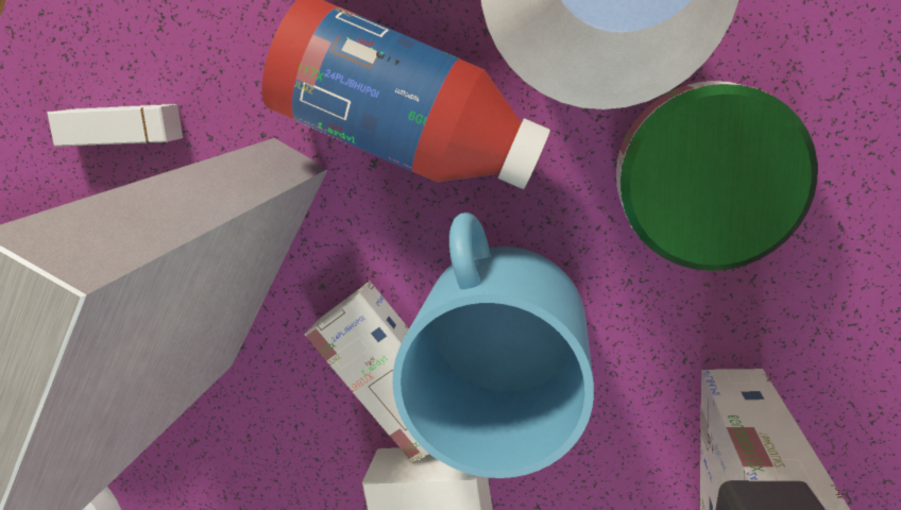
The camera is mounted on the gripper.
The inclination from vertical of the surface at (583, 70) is 26 degrees.
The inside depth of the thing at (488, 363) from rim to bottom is 76 millimetres.
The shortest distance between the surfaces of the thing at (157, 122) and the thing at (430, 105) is 65 millimetres.
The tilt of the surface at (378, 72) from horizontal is 24 degrees.
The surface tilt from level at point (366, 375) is 0 degrees.
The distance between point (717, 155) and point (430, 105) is 128 millimetres.
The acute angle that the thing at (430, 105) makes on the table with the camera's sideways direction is 22 degrees.
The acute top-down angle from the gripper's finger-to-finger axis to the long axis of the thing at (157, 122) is 4 degrees.
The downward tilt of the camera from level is 72 degrees.
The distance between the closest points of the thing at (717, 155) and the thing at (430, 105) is 36 millimetres.
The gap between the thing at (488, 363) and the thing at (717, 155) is 43 millimetres.
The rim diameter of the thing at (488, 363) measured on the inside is 81 millimetres.
